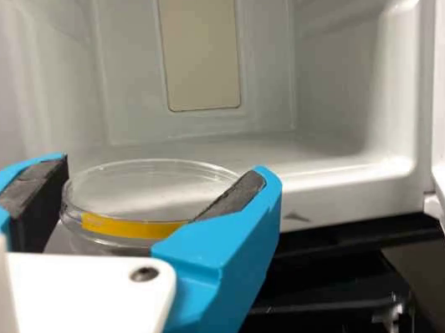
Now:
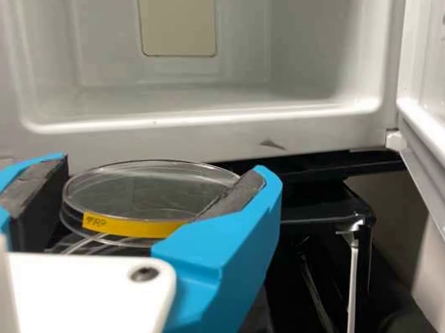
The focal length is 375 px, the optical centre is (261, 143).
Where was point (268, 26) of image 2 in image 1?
[292, 75]
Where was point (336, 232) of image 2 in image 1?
[372, 319]
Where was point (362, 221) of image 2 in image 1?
[401, 307]
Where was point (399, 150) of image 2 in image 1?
[438, 217]
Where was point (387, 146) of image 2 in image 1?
[425, 211]
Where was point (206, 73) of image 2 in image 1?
[231, 125]
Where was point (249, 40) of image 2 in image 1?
[274, 90]
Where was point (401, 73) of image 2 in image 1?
[435, 136]
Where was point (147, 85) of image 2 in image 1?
[174, 140]
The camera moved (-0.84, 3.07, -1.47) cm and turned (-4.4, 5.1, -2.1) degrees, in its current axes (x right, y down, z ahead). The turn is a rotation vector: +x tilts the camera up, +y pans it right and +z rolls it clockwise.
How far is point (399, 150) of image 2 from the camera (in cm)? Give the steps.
Match in image 1: (438, 217)
Lens distortion: small
With the camera's turn undone = (438, 217) rotated by (4.4, -5.1, 2.1) degrees = (395, 191)
Disparity in y = 191 - 150 = 41 px
Pixels from centre = 191 - 143 = 48 px
Depth = (focal length * move down - pixels from centre * move ahead) / disparity = (375 * 3.07 - 48 * (-1.47)) / 41 = (1151.25 - (-70.56)) / 41 = 1221.81 / 41 = 29.8 cm
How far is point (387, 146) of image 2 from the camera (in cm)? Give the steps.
Match in image 1: (425, 211)
Lens distortion: small
With the camera's turn undone = (425, 211) rotated by (4.4, -5.1, 2.1) degrees = (383, 185)
Disparity in y = 185 - 146 = 39 px
Pixels from centre = 185 - 143 = 42 px
Depth = (focal length * move down - pixels from centre * move ahead) / disparity = (375 * 3.07 - 42 * (-1.47)) / 39 = (1151.25 - (-61.74)) / 39 = 1212.99 / 39 = 31.1 cm
